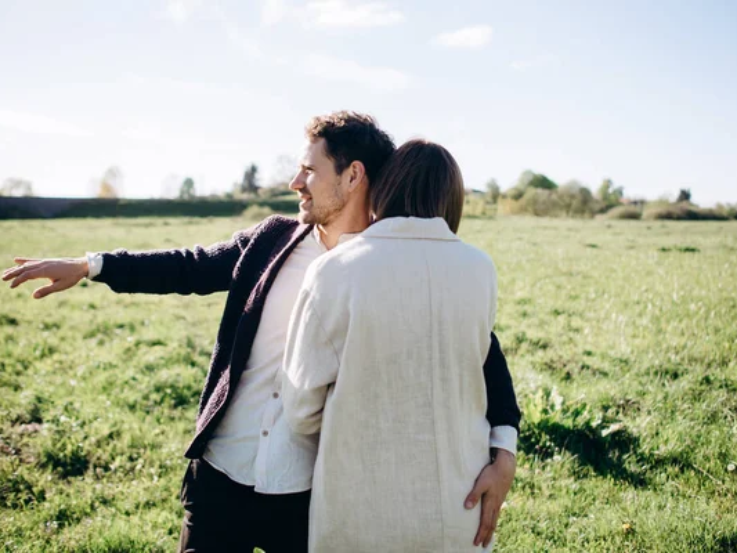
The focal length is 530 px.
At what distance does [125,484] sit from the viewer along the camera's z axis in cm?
398

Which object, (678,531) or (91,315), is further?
(91,315)

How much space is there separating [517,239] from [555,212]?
2643 centimetres

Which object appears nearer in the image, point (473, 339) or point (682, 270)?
point (473, 339)

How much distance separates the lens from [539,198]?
44467 mm

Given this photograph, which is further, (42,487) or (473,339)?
(42,487)

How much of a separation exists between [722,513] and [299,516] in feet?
9.42

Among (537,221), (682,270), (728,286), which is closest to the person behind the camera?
(728,286)

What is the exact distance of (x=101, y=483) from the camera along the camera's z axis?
3978 millimetres

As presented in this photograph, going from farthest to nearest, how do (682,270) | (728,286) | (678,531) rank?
(682,270), (728,286), (678,531)

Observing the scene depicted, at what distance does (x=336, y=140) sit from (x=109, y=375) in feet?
16.4

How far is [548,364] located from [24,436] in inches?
205

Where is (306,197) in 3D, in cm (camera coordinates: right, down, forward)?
(-27, -34, 227)

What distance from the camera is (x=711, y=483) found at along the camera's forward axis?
3747 mm

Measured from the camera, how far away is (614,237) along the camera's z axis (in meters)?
20.0

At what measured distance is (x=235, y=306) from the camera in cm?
222

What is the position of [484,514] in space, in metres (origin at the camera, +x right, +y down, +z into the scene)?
(0.38, 0.79, 1.78)

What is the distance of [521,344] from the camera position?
6743 mm

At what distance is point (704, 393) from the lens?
4.95m

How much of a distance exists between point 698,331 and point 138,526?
6324 mm

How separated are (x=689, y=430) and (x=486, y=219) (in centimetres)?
2891

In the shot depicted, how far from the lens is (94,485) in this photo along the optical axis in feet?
12.9

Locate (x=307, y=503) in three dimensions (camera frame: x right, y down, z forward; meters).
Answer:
(-0.24, 0.88, 2.05)
